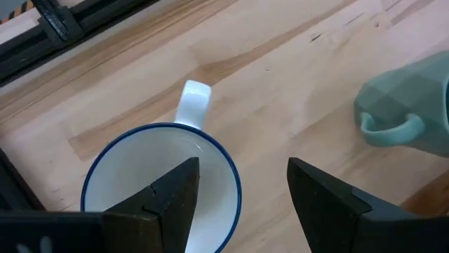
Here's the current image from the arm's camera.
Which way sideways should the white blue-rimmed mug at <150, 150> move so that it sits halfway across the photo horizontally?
Right
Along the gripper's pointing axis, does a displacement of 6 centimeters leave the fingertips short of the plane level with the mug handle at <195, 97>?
No
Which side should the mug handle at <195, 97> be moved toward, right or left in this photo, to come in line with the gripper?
Right
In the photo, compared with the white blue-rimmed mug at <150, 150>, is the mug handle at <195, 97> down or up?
Up
